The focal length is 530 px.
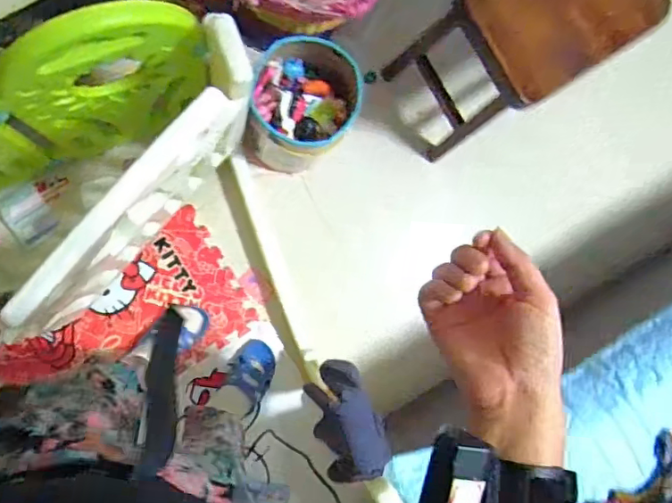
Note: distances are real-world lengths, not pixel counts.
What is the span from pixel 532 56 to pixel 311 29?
17.19 inches

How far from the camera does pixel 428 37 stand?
1.226 m

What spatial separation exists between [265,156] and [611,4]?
72.5 cm

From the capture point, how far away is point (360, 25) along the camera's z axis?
1631 millimetres

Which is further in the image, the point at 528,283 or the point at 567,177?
the point at 567,177

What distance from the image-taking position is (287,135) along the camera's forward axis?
1.113 meters

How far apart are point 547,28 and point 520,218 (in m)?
0.600

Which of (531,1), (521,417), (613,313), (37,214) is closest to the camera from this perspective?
(521,417)

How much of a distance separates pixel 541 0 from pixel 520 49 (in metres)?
0.090

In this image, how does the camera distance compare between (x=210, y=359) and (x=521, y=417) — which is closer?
(x=521, y=417)

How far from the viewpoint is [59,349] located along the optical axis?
3.865 feet

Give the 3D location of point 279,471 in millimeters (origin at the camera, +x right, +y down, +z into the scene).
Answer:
(-148, 557, 1315)

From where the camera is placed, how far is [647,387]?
95.2 cm

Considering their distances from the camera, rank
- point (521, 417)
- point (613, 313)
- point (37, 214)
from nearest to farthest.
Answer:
point (521, 417), point (37, 214), point (613, 313)

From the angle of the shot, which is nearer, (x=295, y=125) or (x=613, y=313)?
(x=295, y=125)

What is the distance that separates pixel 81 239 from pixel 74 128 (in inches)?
22.65

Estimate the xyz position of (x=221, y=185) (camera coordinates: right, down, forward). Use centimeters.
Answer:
(-28.2, -15.7, 127.5)

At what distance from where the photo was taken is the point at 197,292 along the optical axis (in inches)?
49.72

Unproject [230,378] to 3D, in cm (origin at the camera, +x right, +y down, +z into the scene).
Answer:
(-26.0, 30.9, 125.5)

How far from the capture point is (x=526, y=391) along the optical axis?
0.357 meters

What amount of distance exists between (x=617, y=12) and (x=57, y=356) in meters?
1.345

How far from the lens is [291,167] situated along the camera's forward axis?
4.190 feet

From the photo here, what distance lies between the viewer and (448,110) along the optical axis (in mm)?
1324
